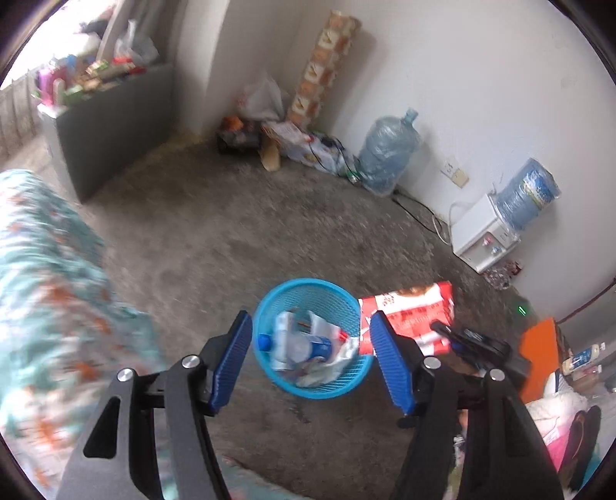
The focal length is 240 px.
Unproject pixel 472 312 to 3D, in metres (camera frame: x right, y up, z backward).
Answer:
(0.862, -0.279, -1.003)

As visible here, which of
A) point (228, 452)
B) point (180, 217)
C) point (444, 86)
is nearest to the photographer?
point (228, 452)

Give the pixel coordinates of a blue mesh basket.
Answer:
(308, 292)

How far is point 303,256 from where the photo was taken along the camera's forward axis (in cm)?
82.9

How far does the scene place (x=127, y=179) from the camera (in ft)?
2.397

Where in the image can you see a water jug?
[389,154]

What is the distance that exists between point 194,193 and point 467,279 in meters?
1.441

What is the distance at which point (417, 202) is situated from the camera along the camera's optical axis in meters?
1.354

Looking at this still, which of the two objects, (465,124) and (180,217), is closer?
(180,217)

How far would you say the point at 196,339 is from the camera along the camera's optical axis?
0.559m

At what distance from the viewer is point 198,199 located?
0.803 m

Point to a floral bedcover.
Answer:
[42,292]

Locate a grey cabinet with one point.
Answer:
(112, 115)

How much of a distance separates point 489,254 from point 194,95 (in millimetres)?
1786

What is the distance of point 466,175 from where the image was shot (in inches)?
43.54

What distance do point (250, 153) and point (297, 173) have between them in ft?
0.850

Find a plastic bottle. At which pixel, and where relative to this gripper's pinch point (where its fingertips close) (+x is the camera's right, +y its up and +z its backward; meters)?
[297,344], offset (-0.022, -0.133, -0.310)

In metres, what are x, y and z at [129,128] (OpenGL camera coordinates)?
(-0.723, 0.528, -0.638)

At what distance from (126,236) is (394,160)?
1.203m

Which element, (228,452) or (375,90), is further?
(375,90)

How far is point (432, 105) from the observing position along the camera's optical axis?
94.4 centimetres

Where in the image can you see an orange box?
(539, 354)

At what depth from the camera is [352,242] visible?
95.1 cm
